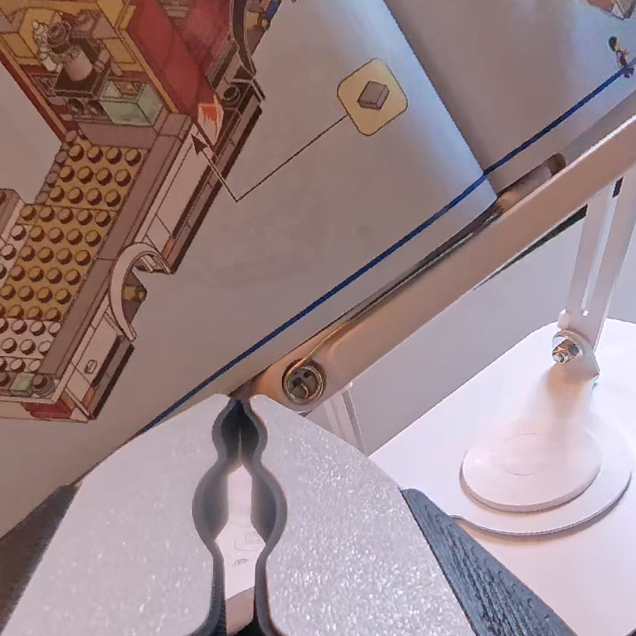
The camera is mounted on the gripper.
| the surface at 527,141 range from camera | 16.2 cm |
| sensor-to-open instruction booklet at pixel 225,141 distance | 13.3 cm |
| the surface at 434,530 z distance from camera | 8.5 cm |
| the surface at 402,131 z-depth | 14.2 cm |
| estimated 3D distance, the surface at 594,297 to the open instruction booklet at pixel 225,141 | 22.6 cm |
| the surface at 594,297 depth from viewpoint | 29.6 cm |
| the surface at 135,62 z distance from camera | 12.9 cm |
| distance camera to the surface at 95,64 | 12.7 cm |
